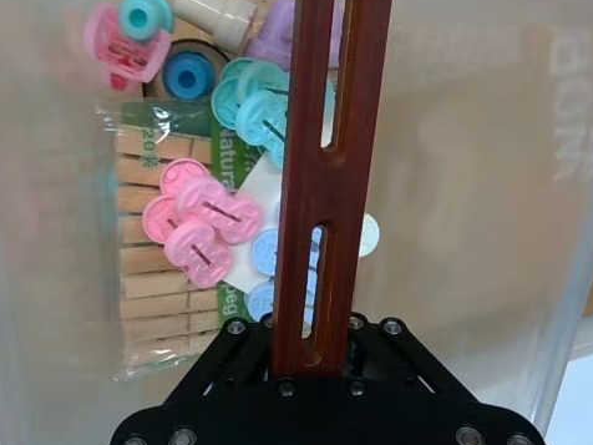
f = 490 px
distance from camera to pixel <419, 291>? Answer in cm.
around 37.9 centimetres

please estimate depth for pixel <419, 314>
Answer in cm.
around 38.5 centimetres

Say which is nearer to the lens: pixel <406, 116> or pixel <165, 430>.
pixel <165, 430>

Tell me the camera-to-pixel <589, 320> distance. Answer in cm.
around 41.9 centimetres

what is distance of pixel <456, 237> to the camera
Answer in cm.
around 36.7 centimetres

